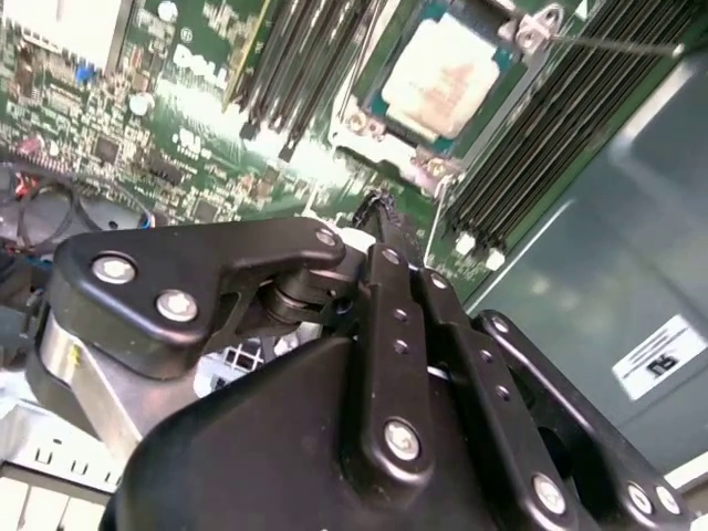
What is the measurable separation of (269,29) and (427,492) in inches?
7.68

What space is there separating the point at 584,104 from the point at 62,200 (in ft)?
0.91

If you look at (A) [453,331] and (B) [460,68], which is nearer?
(A) [453,331]

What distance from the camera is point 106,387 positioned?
6.8 cm

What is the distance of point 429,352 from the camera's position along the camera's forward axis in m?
0.11

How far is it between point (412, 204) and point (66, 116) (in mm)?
184

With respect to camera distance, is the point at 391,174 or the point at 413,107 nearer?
the point at 413,107

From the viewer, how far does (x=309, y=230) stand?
4.60 inches

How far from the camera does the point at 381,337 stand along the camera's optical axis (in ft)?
0.28

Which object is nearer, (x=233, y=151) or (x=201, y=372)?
(x=201, y=372)

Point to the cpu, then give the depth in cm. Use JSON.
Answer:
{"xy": [443, 72], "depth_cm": 19.8}

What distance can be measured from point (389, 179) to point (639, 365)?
0.14m

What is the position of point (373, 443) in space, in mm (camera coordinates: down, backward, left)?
(26, -62, -3)

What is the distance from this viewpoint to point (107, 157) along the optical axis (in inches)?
9.11

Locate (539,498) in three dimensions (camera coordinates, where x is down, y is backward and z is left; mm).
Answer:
(35, -65, -28)

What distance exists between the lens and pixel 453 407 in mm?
89

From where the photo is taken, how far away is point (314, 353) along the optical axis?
85 mm

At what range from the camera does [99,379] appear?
69mm
